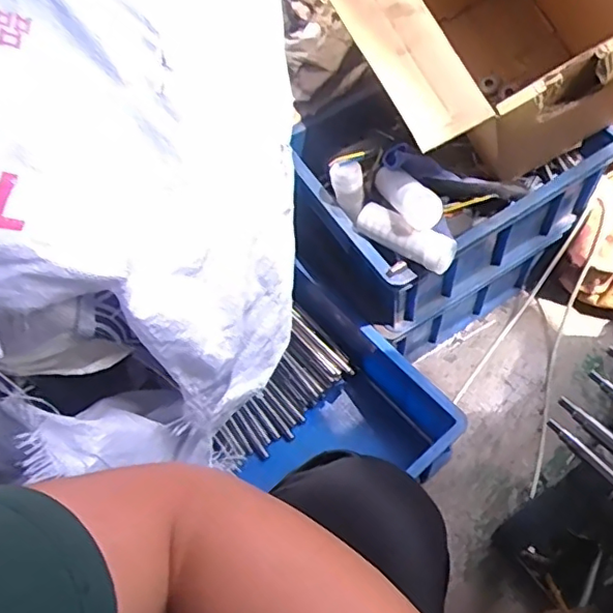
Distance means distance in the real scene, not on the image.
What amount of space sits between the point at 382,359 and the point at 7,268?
543mm

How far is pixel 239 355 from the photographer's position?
65.9cm

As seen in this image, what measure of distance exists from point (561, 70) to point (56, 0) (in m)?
0.499

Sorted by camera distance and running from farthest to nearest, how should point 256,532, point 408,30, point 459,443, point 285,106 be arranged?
point 459,443 > point 285,106 > point 408,30 > point 256,532

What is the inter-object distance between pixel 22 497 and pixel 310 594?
14.6 cm

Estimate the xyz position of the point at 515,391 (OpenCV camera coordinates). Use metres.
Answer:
(0.346, 0.143, 0.935)

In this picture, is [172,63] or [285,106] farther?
[285,106]

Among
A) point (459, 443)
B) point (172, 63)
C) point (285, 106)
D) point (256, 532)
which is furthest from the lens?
point (459, 443)

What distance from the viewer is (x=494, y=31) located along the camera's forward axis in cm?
93.9

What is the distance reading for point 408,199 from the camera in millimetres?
690

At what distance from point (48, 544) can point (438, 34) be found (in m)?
0.644

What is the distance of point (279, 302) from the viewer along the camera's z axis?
2.218 ft

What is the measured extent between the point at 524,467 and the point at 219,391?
50.5 cm

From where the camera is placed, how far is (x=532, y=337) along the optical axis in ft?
3.187

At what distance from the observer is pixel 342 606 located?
29.7cm

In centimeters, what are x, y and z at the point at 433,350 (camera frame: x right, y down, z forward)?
(21.7, 7.7, 97.2)

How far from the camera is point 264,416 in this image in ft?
3.059

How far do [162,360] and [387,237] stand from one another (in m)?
0.314

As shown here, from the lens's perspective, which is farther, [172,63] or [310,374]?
[310,374]

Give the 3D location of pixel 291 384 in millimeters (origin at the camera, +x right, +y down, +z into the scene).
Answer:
(-16, 127, 939)

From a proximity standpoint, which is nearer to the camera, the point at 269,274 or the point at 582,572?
the point at 269,274

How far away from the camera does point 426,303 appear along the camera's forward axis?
0.851 meters

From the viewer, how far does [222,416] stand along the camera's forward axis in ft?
2.207
